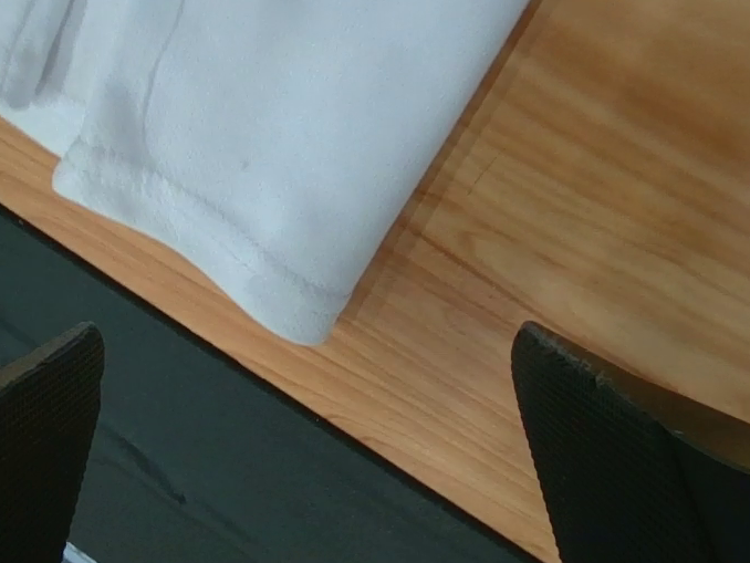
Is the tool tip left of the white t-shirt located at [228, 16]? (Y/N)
N

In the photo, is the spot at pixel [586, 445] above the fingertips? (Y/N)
N

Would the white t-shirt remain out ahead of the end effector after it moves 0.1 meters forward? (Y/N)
N

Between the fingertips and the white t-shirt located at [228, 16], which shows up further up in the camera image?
the white t-shirt located at [228, 16]

